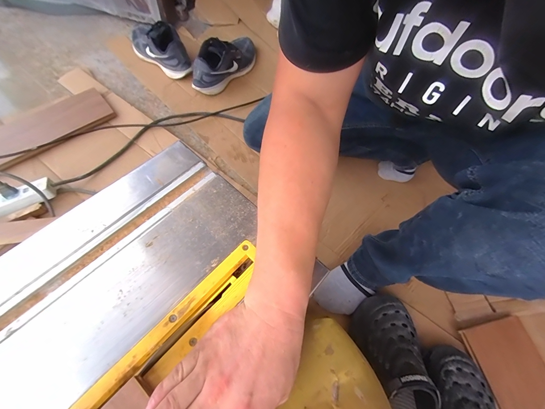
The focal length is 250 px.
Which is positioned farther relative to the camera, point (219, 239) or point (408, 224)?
point (408, 224)

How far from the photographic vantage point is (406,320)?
50.0cm

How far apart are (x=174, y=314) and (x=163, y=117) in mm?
695

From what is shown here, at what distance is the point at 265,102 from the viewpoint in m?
0.64

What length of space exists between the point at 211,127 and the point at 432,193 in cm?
65.7

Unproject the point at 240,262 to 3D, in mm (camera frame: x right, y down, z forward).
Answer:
(-40, 72, 318)

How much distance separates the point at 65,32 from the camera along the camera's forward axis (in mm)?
1071

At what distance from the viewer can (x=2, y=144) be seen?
69.3cm

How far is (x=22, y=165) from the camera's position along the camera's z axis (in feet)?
2.23

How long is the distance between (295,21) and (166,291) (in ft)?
1.02

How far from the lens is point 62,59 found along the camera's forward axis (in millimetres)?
897

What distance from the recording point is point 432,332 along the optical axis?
55.3 cm

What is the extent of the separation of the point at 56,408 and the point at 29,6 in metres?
1.63

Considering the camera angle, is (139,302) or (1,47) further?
(1,47)

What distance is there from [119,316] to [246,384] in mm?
160

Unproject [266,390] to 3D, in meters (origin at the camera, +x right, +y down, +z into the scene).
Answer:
(-0.006, 0.159, 0.217)

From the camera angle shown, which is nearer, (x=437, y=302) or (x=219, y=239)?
(x=219, y=239)

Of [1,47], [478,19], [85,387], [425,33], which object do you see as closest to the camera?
[478,19]

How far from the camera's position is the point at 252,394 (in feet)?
0.70

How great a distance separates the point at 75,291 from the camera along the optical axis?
285mm

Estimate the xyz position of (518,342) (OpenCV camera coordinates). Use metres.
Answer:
(0.510, 0.287, 0.528)

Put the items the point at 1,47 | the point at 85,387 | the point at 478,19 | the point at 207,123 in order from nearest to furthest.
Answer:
the point at 478,19
the point at 85,387
the point at 207,123
the point at 1,47

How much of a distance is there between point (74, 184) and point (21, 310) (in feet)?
1.54
